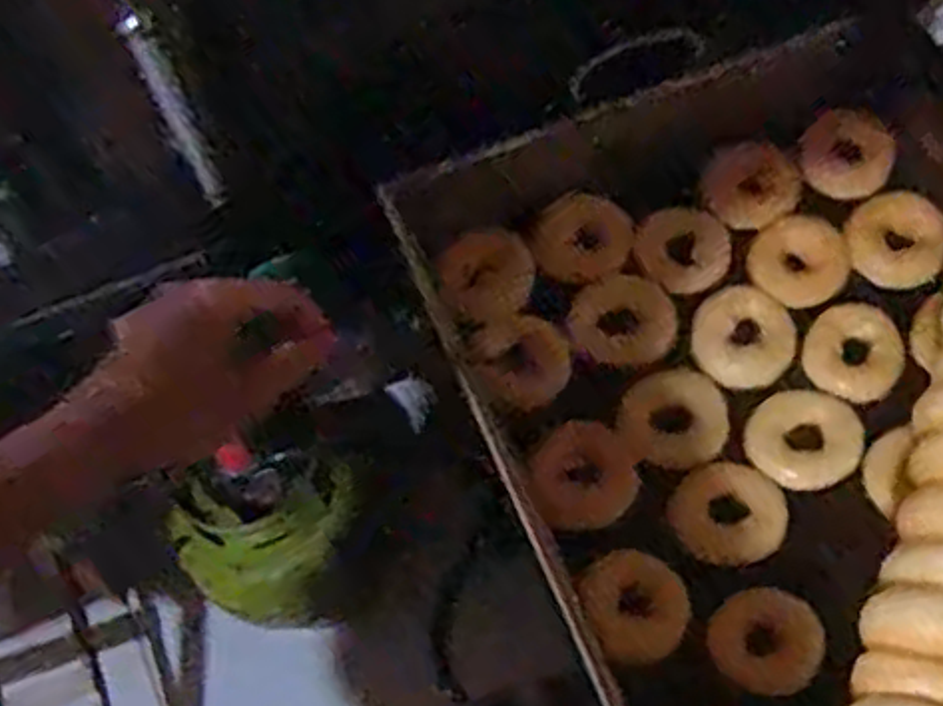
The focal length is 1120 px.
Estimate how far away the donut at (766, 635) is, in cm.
88.0
